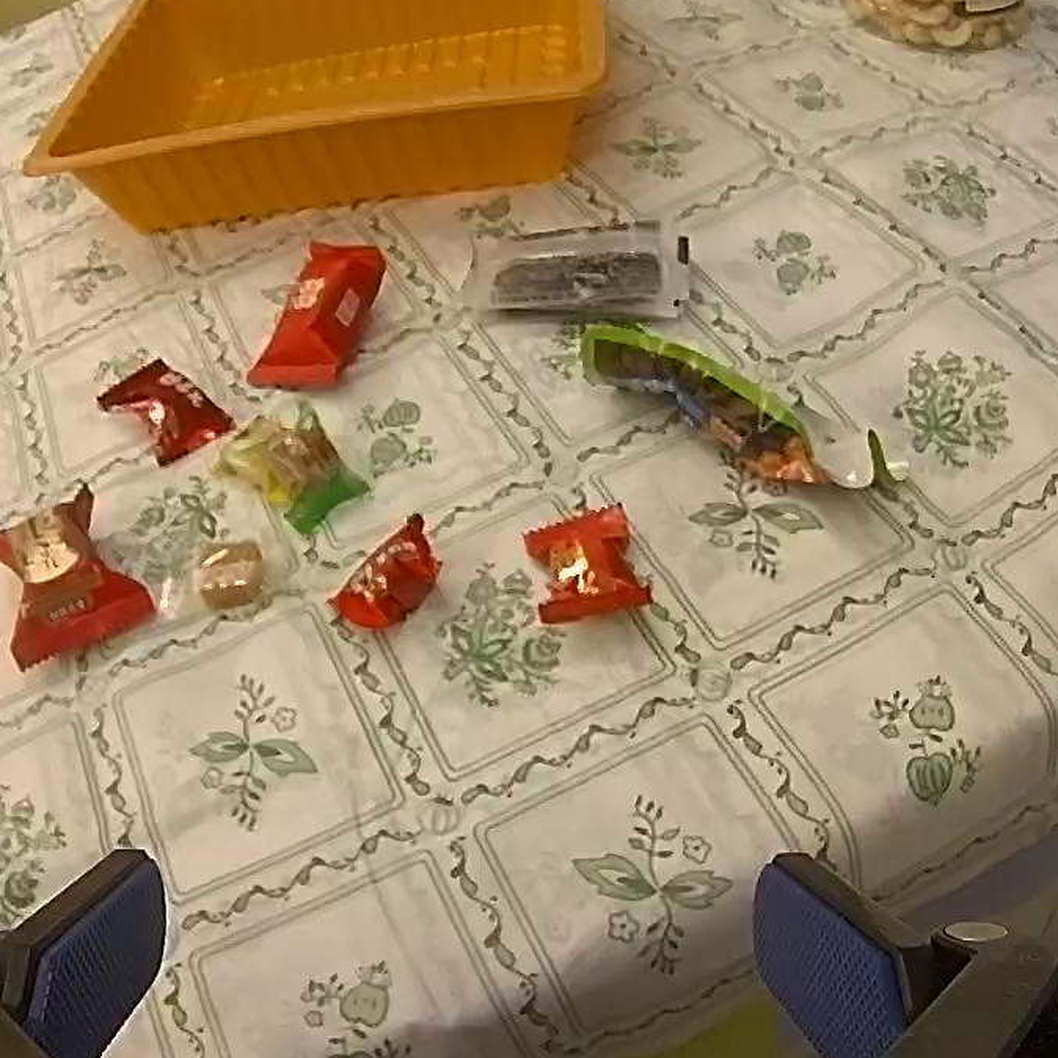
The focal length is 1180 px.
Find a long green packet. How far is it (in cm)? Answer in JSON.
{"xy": [773, 435], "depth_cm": 36.6}
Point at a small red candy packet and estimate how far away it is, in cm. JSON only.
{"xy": [74, 598], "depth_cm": 38.3}
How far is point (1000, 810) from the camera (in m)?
0.32
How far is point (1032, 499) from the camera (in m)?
0.35
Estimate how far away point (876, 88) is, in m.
0.51
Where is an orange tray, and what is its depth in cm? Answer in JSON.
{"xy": [415, 60], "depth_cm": 60.7}
